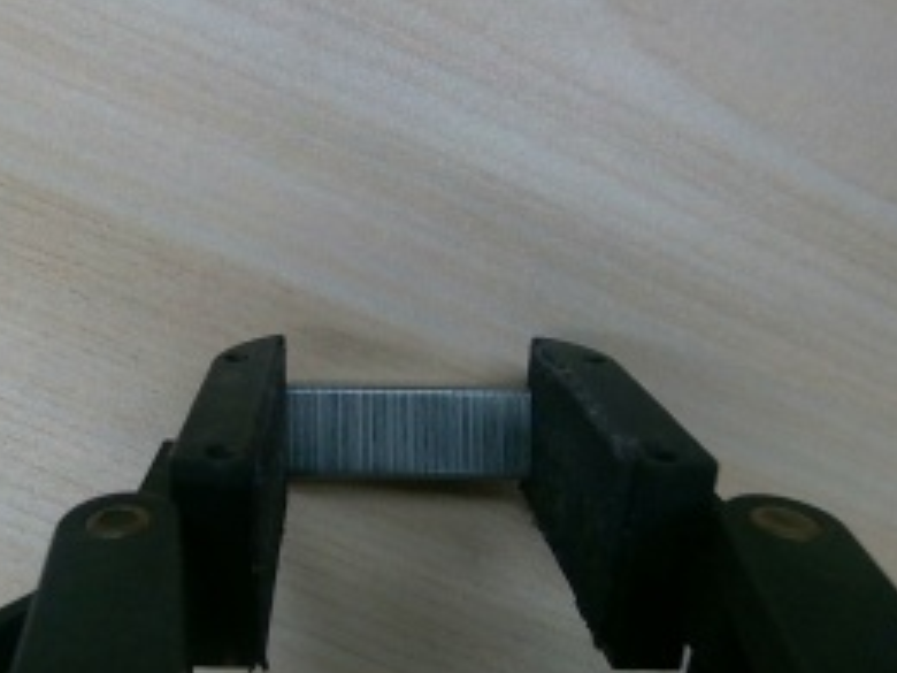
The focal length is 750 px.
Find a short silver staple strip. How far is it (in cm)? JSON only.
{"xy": [439, 433], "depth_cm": 9.1}
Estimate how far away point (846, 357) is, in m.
0.112
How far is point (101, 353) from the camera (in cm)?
11.4
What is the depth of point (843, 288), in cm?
11.2
